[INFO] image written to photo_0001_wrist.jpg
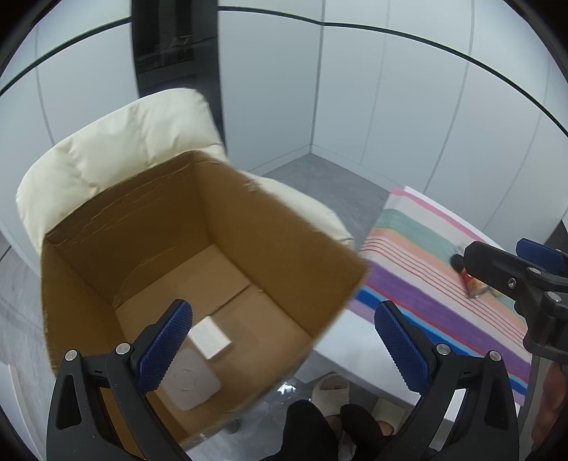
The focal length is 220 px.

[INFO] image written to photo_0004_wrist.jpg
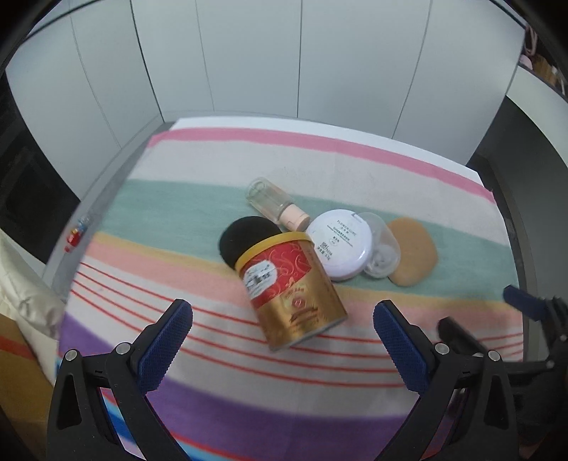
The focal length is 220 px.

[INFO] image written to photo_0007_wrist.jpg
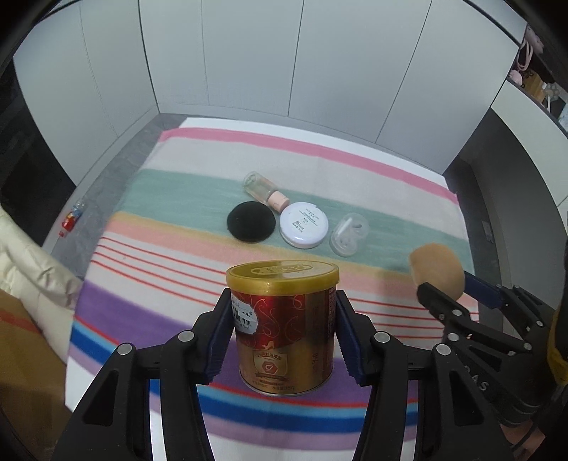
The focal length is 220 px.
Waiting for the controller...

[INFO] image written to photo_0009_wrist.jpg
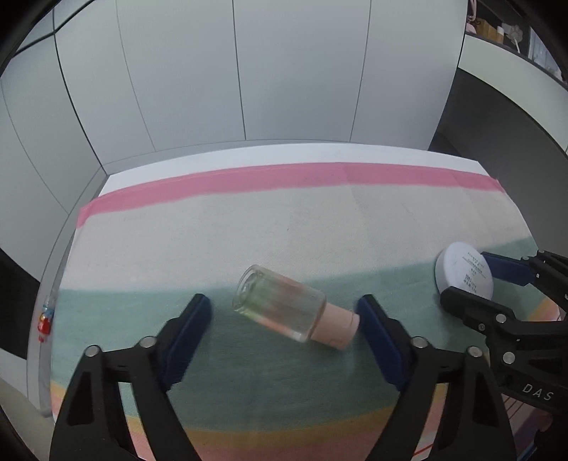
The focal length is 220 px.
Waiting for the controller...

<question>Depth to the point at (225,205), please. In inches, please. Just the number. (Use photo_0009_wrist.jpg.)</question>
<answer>6.4</answer>
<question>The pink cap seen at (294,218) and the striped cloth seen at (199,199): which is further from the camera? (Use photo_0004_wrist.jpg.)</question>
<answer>striped cloth</answer>
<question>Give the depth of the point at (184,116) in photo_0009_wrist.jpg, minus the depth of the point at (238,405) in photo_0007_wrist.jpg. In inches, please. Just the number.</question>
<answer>23.7</answer>
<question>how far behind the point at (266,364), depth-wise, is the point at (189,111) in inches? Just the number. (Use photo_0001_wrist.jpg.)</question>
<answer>4.1</answer>
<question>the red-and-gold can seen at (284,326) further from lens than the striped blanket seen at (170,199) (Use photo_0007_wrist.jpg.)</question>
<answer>no</answer>
